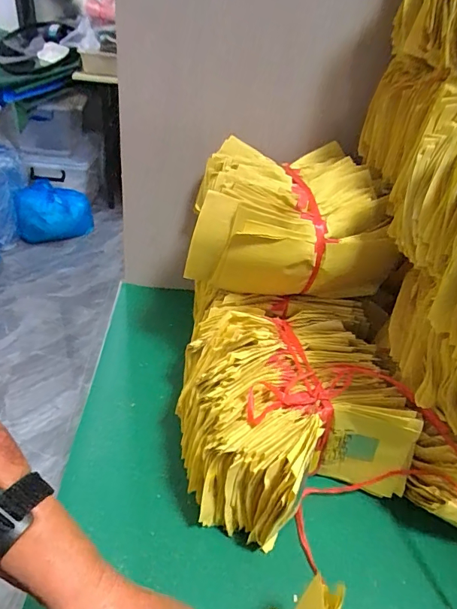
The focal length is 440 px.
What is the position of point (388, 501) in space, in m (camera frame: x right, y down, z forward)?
(0.189, 0.232, 0.515)

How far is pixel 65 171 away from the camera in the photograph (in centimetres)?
262.1

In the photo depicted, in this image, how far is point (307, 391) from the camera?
46.5cm

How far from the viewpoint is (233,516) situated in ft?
1.512

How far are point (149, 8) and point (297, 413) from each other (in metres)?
0.460

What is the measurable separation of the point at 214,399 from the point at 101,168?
99.25 inches

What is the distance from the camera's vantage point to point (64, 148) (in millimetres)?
2623

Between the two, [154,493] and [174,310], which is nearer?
[154,493]

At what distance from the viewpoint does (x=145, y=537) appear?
1.531 ft

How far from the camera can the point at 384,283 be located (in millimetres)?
609

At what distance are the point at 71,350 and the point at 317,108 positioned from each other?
133.6 cm

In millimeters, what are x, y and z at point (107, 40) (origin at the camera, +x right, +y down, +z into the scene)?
(-592, -1289, 2132)

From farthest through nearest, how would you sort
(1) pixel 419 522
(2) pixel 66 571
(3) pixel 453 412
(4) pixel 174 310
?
(4) pixel 174 310
(1) pixel 419 522
(3) pixel 453 412
(2) pixel 66 571

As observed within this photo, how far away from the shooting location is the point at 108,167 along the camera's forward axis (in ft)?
8.631

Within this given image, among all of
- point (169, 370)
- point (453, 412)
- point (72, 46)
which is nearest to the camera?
point (453, 412)

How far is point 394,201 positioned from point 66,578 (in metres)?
0.471

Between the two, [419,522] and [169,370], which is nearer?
[419,522]

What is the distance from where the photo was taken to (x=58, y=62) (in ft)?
7.705

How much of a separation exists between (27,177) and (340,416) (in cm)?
235.6

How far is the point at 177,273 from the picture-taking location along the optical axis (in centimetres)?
78.2

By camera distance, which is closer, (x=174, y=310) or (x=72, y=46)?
(x=174, y=310)

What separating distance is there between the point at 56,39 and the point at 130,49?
7.384ft

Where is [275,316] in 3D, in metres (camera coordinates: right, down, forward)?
(0.065, 0.016, 0.601)
